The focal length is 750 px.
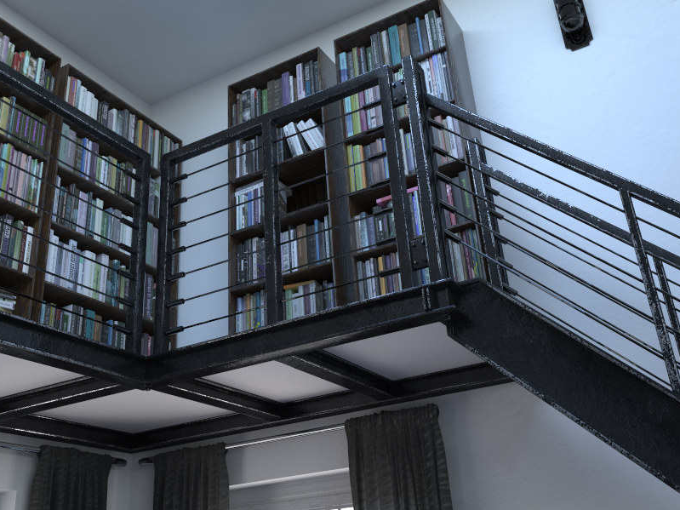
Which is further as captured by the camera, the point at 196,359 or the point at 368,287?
the point at 368,287

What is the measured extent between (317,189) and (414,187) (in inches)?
28.2

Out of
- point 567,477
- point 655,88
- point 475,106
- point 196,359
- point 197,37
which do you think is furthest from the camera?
point 197,37

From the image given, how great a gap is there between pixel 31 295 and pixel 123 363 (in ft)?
2.54

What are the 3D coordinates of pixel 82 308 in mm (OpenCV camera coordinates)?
(-1155, 239, 3376)

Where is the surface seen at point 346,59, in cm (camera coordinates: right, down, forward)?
(3, -94, 359)

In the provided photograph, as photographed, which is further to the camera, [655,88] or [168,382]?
[655,88]

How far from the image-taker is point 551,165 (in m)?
3.17

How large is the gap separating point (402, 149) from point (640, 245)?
1395 millimetres

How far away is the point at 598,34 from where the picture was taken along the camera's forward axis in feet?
10.7

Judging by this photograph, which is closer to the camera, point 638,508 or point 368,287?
point 638,508

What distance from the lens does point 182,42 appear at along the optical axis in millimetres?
4123

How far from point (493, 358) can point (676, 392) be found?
0.47 metres

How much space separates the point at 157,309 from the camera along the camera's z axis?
2.72 m

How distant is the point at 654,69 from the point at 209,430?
2498 mm

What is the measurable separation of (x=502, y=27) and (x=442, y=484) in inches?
81.4

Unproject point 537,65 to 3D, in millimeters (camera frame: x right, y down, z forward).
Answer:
(884, -850, 3355)

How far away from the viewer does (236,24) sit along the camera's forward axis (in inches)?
158

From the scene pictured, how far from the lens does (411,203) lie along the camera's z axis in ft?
10.3

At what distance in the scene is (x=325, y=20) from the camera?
404 cm

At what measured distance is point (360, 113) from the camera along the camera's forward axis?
3.41m

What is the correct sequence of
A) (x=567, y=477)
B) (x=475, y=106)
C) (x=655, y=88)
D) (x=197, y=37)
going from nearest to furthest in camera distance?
1. (x=567, y=477)
2. (x=655, y=88)
3. (x=475, y=106)
4. (x=197, y=37)

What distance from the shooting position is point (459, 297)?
2239mm
